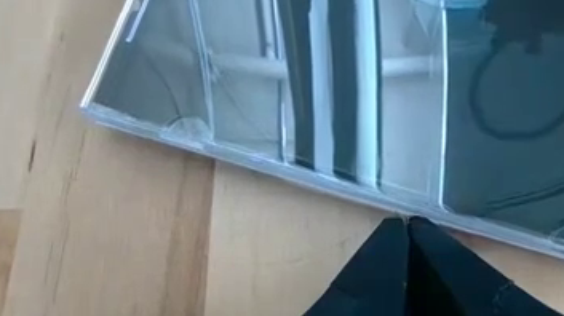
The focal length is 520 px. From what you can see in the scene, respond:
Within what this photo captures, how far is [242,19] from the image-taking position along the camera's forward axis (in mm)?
118

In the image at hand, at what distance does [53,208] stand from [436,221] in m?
0.080

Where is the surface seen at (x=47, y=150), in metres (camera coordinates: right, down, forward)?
(-0.051, -0.002, 0.121)

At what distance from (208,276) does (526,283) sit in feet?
0.201

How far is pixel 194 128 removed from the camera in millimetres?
112

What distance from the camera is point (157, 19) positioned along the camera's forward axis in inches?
4.78

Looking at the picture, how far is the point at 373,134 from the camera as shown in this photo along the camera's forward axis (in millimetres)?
105

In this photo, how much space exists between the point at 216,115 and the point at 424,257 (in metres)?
0.054

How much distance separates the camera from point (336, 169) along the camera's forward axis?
0.105 metres

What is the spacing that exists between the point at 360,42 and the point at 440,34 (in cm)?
1.7

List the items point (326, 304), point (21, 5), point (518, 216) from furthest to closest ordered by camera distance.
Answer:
point (21, 5) > point (518, 216) > point (326, 304)

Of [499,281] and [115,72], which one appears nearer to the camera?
[499,281]

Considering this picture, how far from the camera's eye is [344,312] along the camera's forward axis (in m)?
0.065

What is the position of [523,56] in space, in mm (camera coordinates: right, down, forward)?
(51, -22, 104)

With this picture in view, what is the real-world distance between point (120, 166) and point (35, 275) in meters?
0.027

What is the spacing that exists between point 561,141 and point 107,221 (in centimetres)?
9.4

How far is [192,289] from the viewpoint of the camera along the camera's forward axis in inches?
4.12

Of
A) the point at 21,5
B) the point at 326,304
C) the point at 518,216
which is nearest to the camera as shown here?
the point at 326,304

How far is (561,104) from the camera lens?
0.328 ft

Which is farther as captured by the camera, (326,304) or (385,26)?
(385,26)

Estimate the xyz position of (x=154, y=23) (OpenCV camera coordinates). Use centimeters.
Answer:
(-2.8, -3.0, 12.1)

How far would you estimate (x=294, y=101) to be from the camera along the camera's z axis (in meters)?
0.110

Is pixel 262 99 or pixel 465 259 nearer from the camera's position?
pixel 465 259
